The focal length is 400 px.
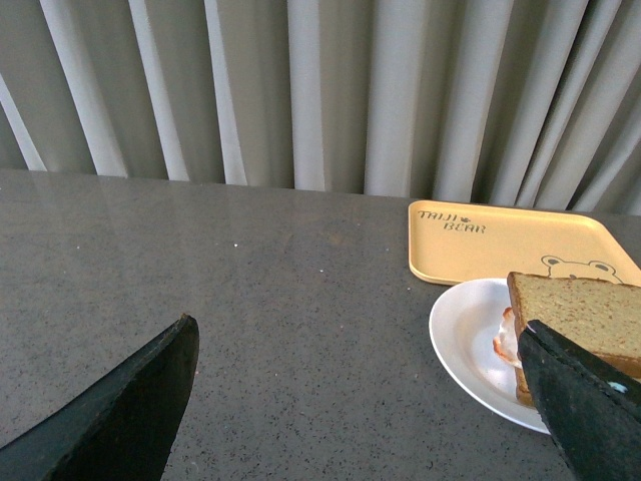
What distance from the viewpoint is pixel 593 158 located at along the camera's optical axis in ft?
2.148

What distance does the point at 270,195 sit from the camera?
0.742 meters

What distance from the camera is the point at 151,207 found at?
69.9cm

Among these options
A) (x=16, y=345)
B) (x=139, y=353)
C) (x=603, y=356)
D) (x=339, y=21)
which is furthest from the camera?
(x=339, y=21)

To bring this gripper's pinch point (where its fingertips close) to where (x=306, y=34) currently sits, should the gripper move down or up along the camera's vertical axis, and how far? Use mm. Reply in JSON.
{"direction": "up", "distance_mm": 329}

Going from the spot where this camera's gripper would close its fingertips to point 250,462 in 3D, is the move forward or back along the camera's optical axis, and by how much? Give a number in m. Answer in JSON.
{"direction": "forward", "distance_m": 0.210}

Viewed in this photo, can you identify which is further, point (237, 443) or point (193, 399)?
point (193, 399)

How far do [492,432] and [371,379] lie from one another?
0.366ft

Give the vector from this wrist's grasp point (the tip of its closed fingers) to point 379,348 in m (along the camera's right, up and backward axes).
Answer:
(0.052, -0.085, -0.314)

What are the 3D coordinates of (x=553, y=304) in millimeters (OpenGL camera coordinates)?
(223, -55, -379)

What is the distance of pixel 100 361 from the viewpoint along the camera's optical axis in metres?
0.400

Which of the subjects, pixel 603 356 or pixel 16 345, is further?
pixel 16 345

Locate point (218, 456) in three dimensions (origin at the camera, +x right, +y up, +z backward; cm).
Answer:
(-8.0, -16.7, -31.5)

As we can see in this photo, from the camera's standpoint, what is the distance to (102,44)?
0.669 metres

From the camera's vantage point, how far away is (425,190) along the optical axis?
752 millimetres

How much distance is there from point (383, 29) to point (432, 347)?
0.456 m

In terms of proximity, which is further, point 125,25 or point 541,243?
point 125,25

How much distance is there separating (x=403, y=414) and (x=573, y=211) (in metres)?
0.530

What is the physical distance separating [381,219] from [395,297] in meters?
0.203

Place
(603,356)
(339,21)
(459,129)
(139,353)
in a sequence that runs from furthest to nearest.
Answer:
(459,129) → (339,21) → (603,356) → (139,353)

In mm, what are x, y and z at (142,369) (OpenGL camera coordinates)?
(-34, -24, -77)

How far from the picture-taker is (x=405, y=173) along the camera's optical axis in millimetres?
700

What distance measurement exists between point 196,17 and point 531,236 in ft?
2.036

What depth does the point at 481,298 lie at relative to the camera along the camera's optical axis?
0.450 metres

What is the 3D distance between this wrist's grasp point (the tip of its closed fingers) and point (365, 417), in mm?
278

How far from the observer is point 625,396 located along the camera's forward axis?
0.071 metres

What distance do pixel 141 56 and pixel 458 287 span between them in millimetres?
601
